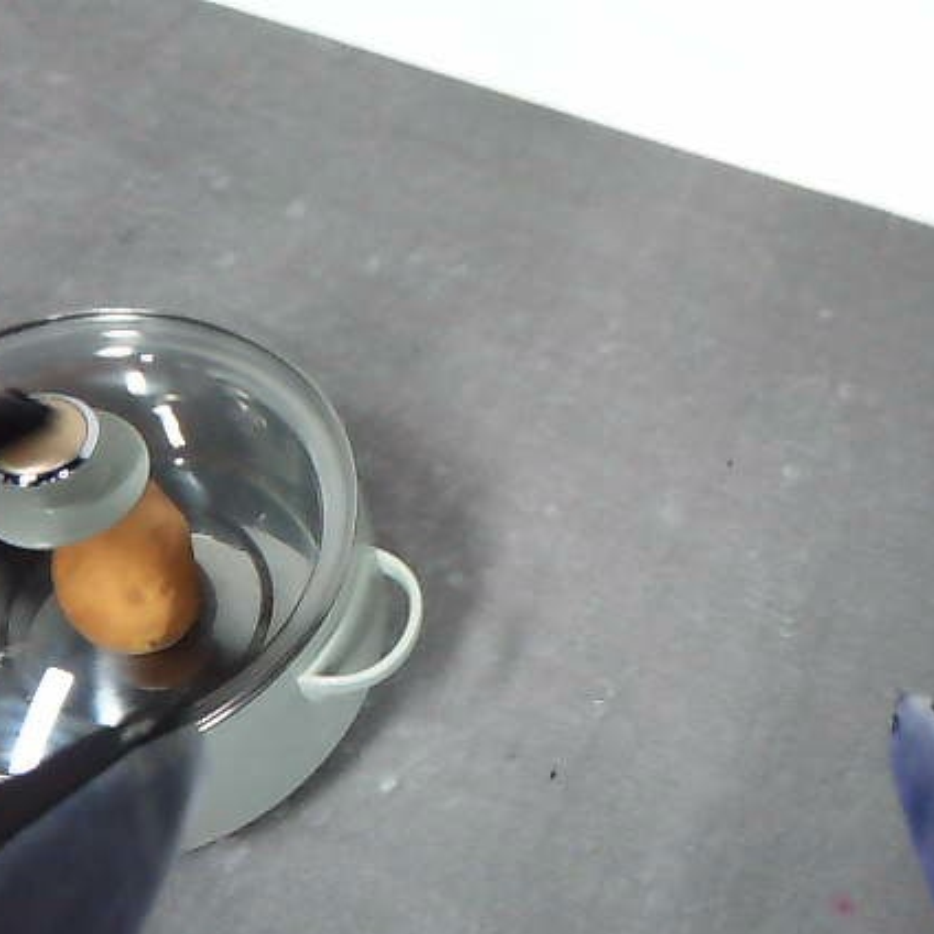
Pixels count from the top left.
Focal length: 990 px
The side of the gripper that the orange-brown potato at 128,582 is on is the left.
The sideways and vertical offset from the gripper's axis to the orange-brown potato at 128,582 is 194 mm to the left and 119 mm down.
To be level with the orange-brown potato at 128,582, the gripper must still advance 305 mm.
